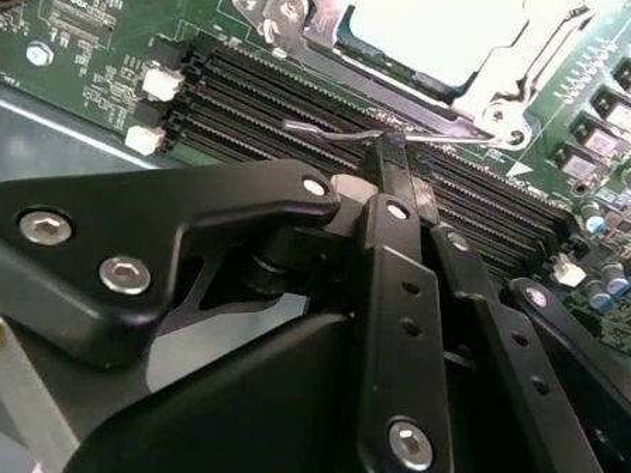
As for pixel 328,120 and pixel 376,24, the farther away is pixel 328,120.
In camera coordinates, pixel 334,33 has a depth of 6.2 in.
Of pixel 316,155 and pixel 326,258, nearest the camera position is pixel 326,258.
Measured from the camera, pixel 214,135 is 7.3 in away.
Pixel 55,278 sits 2.7 in from the camera.
